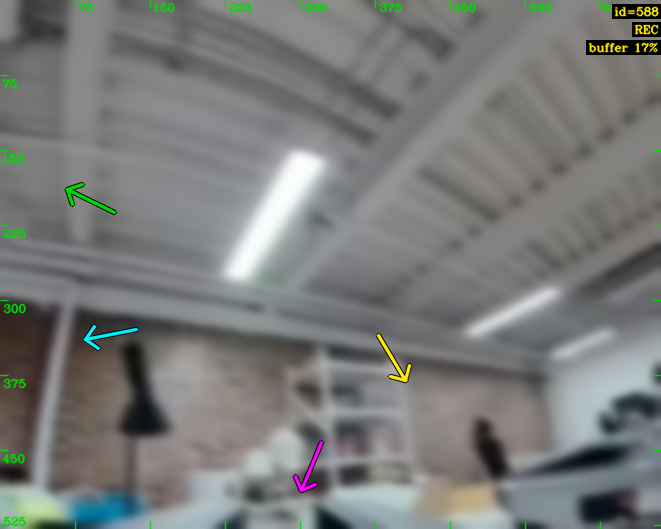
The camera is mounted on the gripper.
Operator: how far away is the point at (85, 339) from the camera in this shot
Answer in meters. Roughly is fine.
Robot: 2.2 metres
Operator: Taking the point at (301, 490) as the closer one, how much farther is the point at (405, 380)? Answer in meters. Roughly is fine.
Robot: 1.7 metres
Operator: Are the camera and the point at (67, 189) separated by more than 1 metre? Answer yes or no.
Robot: Yes
